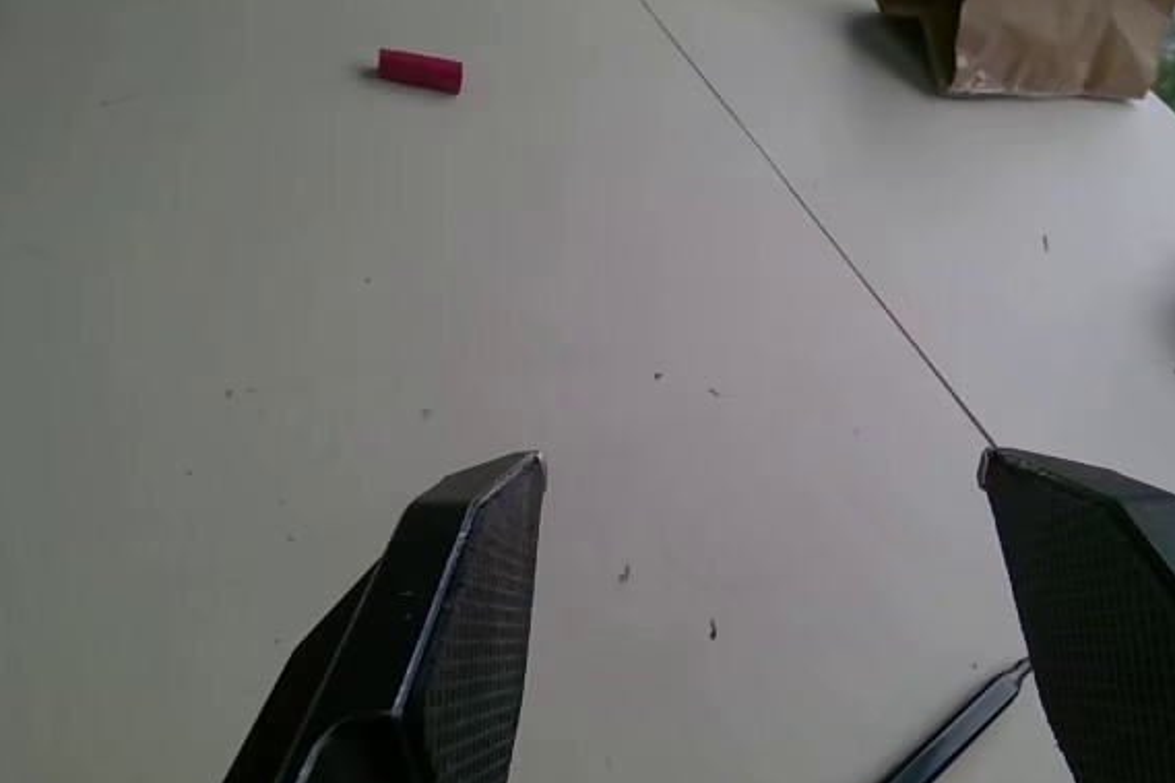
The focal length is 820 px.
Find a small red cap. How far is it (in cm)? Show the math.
Location: (403, 69)
Edge pixels: (377, 61), (460, 78)
Size in pixels = √((460 - 377)² + (78 - 61)²) = 85 px
Physical size ≈ 3.4 cm
Depth = focal length × physical size / size in pixels = 820 × 3.4 / 85 = 32.8 cm
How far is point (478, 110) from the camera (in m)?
0.35
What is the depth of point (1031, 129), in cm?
47.5
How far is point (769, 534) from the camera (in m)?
0.27
